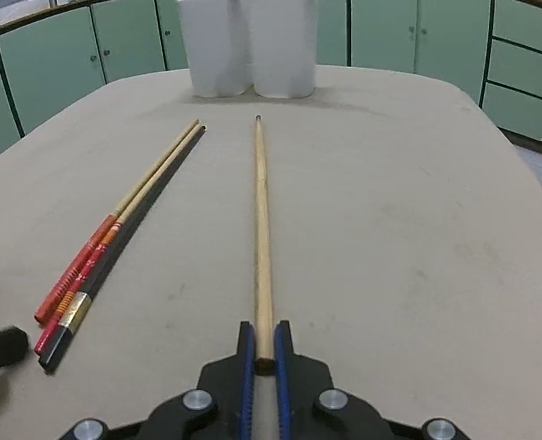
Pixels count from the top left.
Distance of the spot at pixel (534,118) from the lens, in mm?

1338 millimeters.

Distance of the spot at pixel (209,103) from the lens, in mm?

368 millimeters.

Distance of the spot at pixel (128,418) from the lens, in mm?

103 millimeters.

Distance of the spot at pixel (53,427) from the lens, in mm?

96 millimeters.

Distance of the spot at pixel (395,341) from the lens, in mm?

125 millimeters.

Distance of the spot at pixel (70,212) from the lens, in mm?

213 millimeters.

Can you measure the spot at pixel (70,212) to the spot at pixel (150,28), in mm?

1863 millimeters.

